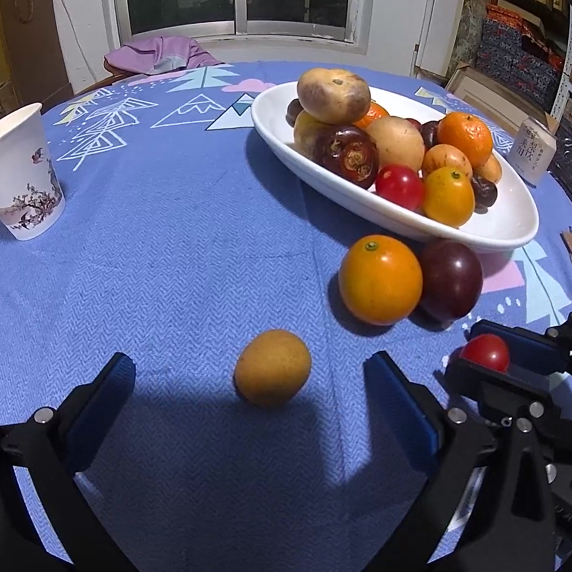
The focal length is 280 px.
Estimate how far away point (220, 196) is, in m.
0.176
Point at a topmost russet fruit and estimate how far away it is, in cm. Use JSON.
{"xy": [336, 97], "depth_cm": 12.8}
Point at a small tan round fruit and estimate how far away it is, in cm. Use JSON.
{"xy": [275, 364], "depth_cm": 9.1}
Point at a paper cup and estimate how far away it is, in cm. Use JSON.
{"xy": [30, 182], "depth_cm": 13.5}
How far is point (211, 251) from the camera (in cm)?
14.8
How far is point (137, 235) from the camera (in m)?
0.157
